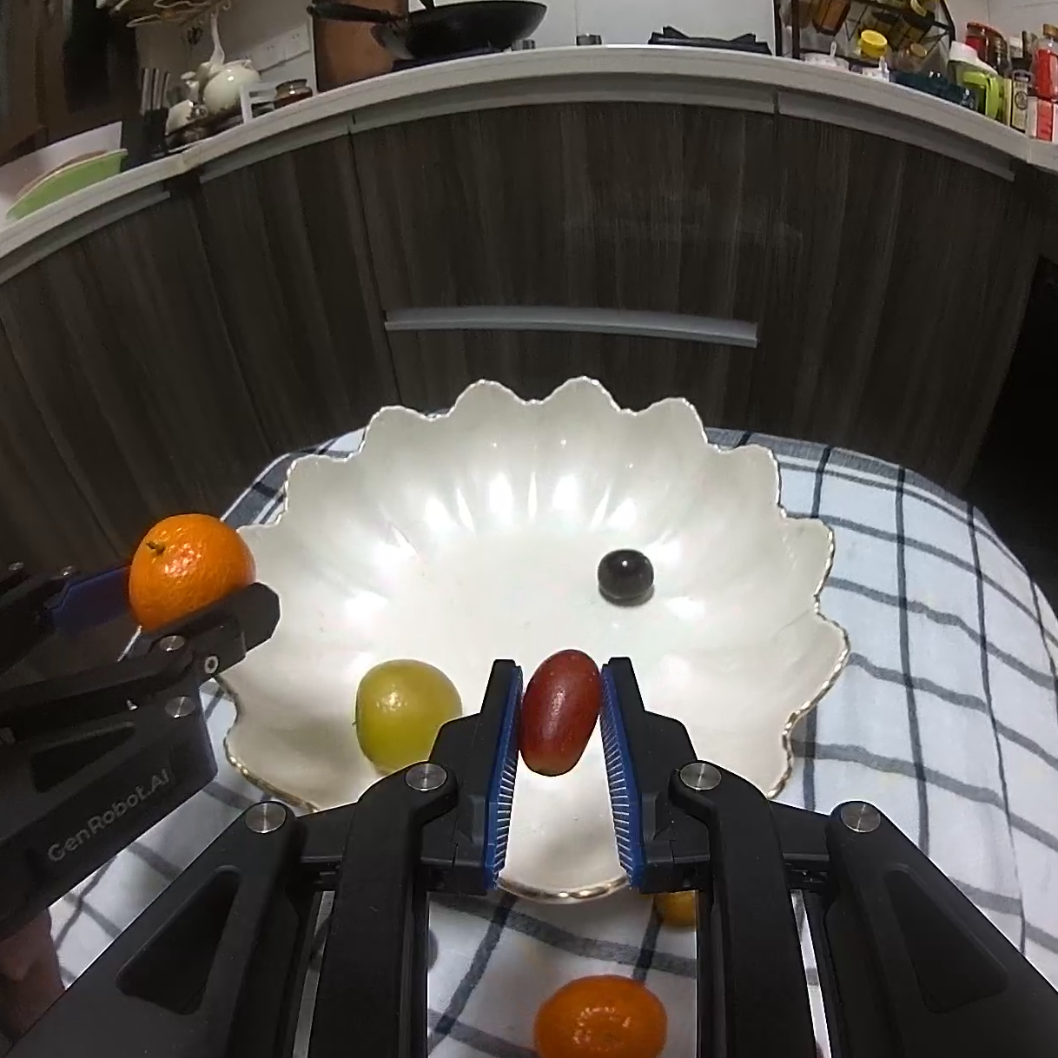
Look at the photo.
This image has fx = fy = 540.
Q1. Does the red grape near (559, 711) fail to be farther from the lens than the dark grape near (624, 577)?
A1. yes

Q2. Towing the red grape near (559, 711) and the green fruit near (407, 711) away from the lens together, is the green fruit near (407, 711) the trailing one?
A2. no

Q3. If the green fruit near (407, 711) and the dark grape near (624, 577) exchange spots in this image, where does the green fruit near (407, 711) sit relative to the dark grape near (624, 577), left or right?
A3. right

